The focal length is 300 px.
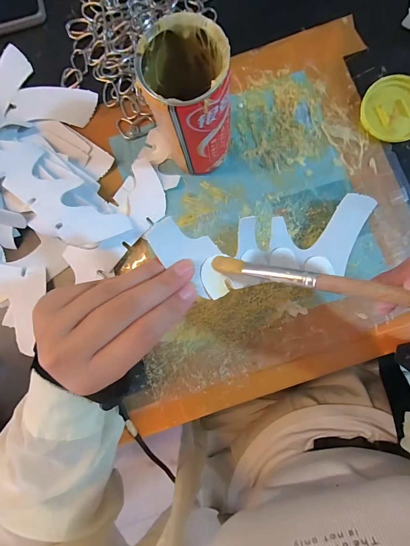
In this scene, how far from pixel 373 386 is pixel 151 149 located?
394 mm

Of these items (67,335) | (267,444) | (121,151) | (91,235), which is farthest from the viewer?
(267,444)

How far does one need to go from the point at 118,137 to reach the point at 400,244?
313 mm

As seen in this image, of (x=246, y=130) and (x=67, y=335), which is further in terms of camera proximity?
(x=246, y=130)

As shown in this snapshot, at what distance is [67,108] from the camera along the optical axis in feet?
1.096

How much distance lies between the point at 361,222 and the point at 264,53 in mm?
209

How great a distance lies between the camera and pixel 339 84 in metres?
0.308

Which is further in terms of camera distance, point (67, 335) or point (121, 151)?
point (121, 151)

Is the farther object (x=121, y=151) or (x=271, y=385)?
(x=121, y=151)

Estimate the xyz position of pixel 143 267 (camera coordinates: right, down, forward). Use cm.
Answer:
(-4.0, -0.4, 19.6)

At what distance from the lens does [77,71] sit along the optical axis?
1.109ft

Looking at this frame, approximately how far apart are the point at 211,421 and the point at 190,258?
36.1 centimetres

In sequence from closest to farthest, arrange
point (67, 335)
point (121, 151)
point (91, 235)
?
point (67, 335), point (91, 235), point (121, 151)

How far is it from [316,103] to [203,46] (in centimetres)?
14.4

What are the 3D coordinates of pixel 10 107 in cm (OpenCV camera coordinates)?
(-22.2, -18.9, 34.1)

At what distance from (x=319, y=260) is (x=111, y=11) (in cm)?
35.7

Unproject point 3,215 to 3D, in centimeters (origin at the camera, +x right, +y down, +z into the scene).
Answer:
(-20.0, -5.7, 29.6)

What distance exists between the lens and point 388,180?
0.294 m

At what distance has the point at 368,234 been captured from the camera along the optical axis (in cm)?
29.2

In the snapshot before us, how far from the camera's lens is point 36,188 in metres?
0.288

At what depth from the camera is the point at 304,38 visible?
0.315 meters

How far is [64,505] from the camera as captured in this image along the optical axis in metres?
0.250

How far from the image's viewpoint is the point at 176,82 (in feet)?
0.849
